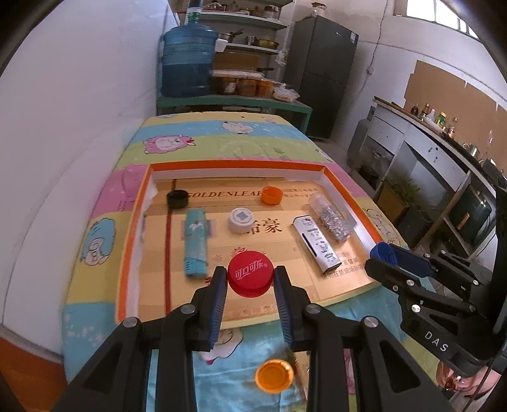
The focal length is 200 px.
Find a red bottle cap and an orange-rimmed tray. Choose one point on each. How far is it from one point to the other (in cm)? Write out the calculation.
Red bottle cap: pixel (250, 273), depth ≈ 11.7 cm
Orange-rimmed tray: pixel (133, 241), depth ≈ 17.5 cm
Gap in the image plane ≈ 12.2 cm
Depth gap = 17.5 − 11.7 = 5.8 cm
Straight-line distance = √(gap in the image plane² + depth gap²) = √(12.2² + 5.8²) = 13.5 cm
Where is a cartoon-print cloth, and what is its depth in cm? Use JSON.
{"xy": [222, 143], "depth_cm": 40.6}
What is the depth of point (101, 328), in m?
0.12
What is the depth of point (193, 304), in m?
0.08
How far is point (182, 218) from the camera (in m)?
0.22
